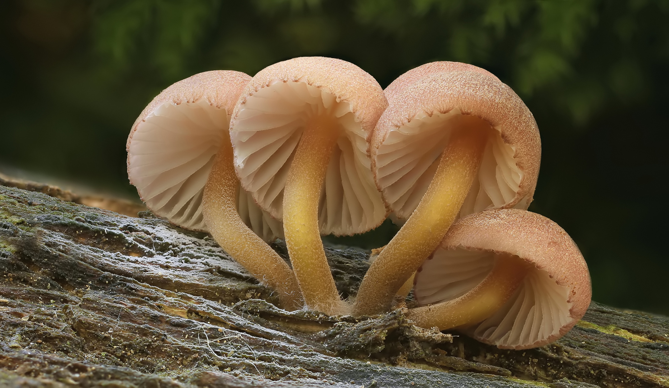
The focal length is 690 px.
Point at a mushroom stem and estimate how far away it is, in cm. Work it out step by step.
Position in the image: (308, 216)
Endpoints: (309, 121), (313, 309)
Span in the image = sqrt((313 - 309)^2 + (309 - 121)^2) = 188 px
True span ≈ 2.4 cm
Distance from the camera = focal length * true span / span in the image = 690 * 2.4 / 188 = 8.8 cm
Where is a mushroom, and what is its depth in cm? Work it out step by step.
Position in the image: (310, 159)
Endpoints: (300, 59), (324, 312)
Span in the image = sqrt((324 - 300)^2 + (312 - 59)^2) = 254 px
True span ≈ 3.2 cm
Distance from the camera = focal length * true span / span in the image = 690 * 3.2 / 254 = 8.7 cm
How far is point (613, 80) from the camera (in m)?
0.108
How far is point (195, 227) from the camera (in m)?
0.104
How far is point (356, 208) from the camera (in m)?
0.100
